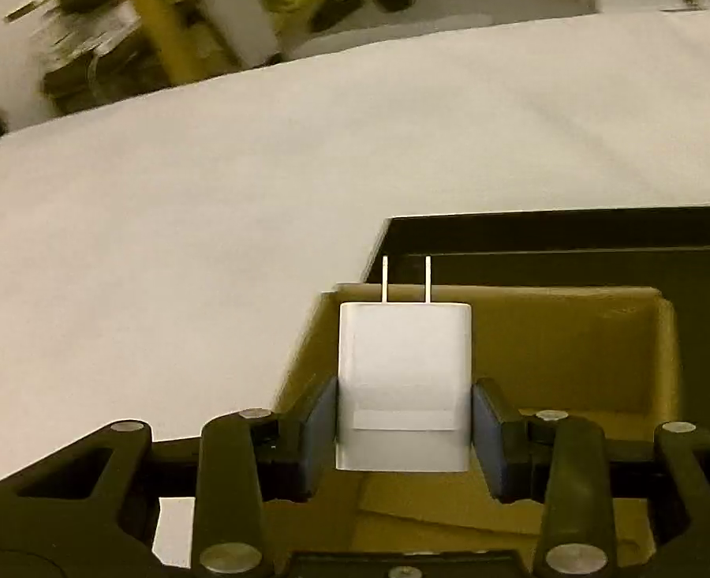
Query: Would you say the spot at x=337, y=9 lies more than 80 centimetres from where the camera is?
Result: Yes
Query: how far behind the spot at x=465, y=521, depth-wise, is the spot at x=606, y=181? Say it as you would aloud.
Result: Fourteen centimetres
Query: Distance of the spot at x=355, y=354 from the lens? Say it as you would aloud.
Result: Fourteen centimetres
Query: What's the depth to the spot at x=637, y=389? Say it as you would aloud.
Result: Twenty-five centimetres
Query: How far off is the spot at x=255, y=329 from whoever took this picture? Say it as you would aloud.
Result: Forty-two centimetres
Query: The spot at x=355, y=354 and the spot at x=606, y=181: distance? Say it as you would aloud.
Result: Thirty-three centimetres
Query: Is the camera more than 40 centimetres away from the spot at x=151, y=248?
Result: Yes
